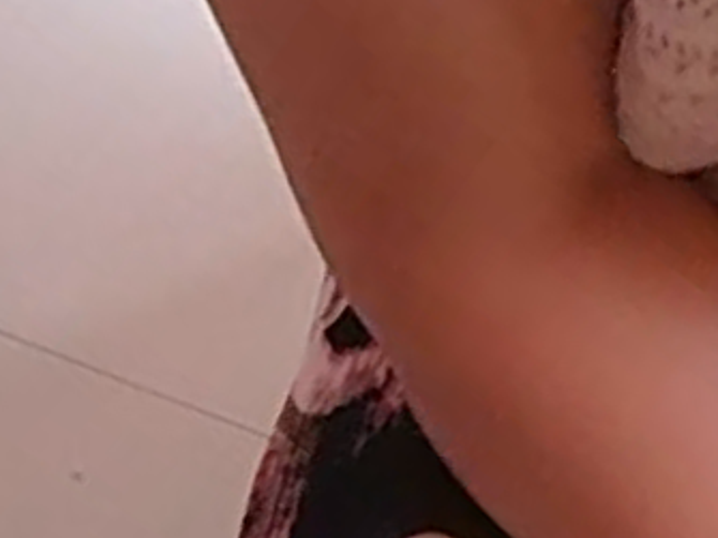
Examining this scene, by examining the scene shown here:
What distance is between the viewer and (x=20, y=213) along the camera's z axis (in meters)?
0.88

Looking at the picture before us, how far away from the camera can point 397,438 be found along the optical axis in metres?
0.32

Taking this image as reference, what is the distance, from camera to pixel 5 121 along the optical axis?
91.3 cm

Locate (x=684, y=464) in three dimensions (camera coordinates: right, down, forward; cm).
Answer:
(7.1, 4.2, 29.4)

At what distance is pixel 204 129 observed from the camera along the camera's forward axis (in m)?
0.89

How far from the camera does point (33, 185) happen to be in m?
0.89

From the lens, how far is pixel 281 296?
83.0cm

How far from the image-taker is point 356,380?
1.107 ft

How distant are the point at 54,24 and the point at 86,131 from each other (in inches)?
3.15

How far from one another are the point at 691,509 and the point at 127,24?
2.311ft

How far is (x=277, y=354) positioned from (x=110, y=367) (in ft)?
0.31

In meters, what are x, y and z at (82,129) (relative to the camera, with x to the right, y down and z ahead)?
(-0.166, -0.084, 0.906)

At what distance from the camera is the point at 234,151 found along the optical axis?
88.4cm

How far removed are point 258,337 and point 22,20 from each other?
0.27 m

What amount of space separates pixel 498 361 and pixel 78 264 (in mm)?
594

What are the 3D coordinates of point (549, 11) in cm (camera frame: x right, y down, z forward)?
(3.1, -4.1, 22.3)

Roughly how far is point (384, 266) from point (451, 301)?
0.051 ft

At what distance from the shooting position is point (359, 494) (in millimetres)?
317
